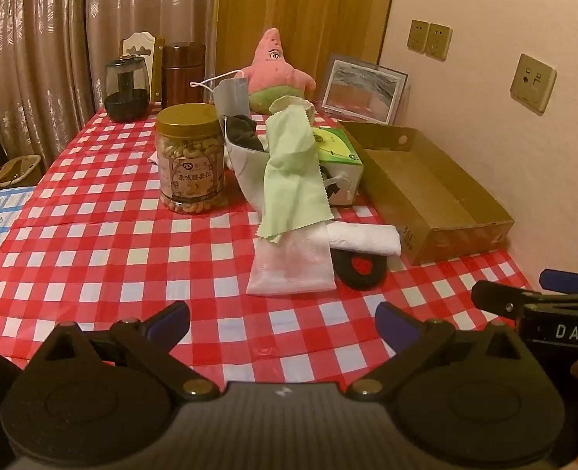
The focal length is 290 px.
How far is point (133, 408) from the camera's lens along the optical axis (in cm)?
4.5

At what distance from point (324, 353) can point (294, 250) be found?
0.121 metres

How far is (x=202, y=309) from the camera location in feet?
0.965

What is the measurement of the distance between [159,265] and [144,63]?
0.582 meters

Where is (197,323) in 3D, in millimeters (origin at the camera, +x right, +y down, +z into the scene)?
(-95, 92, 280)

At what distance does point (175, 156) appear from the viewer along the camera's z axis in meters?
0.346

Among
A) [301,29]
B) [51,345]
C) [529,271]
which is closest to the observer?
[51,345]

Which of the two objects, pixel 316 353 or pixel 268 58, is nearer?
pixel 316 353

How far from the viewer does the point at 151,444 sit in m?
0.038

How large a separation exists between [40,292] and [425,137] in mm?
771

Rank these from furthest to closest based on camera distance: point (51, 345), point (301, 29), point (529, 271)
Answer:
point (301, 29) > point (529, 271) > point (51, 345)

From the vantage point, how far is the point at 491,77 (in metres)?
0.403

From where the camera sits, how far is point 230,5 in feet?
1.957

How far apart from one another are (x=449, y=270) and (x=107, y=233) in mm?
495

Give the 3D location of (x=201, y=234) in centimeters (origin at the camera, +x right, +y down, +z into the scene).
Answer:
(-11.8, -0.1, 37.9)

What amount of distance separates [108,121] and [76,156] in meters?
0.196

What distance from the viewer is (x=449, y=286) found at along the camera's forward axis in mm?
351

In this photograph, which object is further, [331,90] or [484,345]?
[331,90]

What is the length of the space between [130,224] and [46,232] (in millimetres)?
151

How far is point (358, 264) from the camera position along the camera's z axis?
354mm

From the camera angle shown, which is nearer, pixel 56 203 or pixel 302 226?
pixel 302 226

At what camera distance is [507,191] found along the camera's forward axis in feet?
1.384

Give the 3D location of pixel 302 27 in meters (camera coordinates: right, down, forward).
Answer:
(0.042, -0.602, 0.680)
